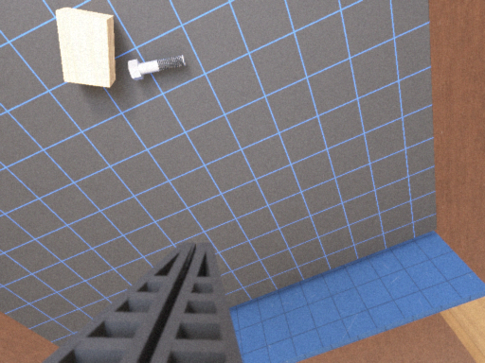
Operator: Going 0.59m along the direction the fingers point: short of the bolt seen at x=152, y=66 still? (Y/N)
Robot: N
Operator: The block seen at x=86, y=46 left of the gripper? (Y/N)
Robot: Y
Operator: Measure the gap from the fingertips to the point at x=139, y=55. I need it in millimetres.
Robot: 301mm, roughly.
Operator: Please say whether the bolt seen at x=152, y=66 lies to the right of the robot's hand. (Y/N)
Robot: N
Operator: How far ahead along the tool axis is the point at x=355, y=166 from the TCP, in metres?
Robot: Something like 0.364m.
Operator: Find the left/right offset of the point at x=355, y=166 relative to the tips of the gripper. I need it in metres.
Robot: 0.181m to the right to line up with the point at x=355, y=166.
